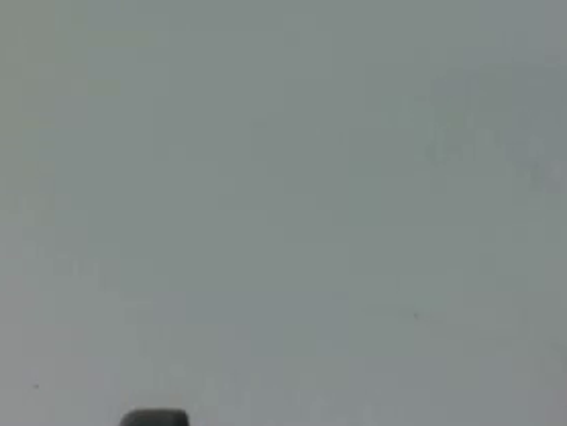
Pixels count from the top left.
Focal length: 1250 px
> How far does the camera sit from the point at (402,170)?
49.6 centimeters
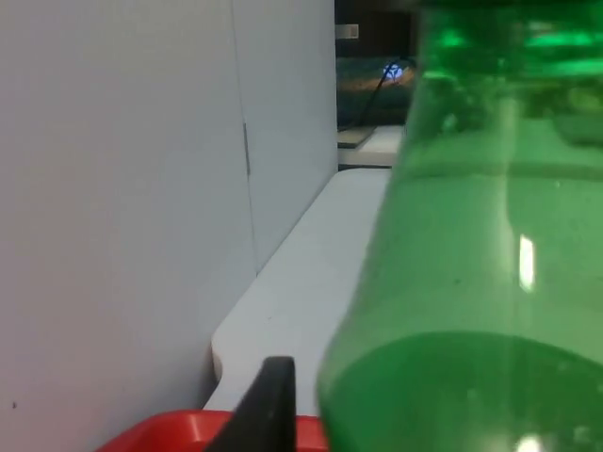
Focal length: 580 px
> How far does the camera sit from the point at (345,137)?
112.2 centimeters
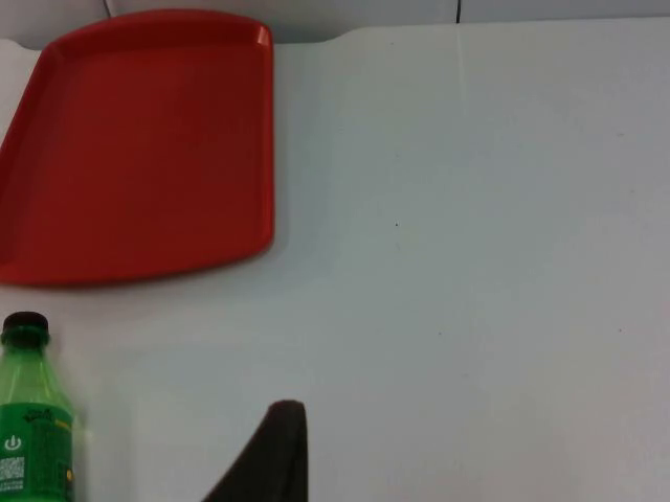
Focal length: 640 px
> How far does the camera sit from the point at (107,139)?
62.1 centimeters
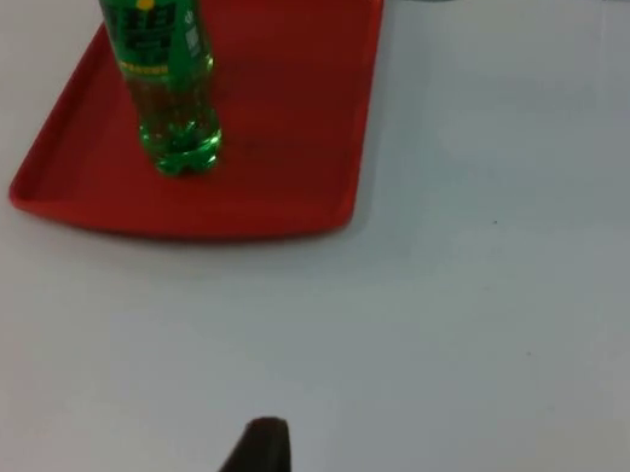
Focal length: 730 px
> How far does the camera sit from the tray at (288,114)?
61.5 centimeters
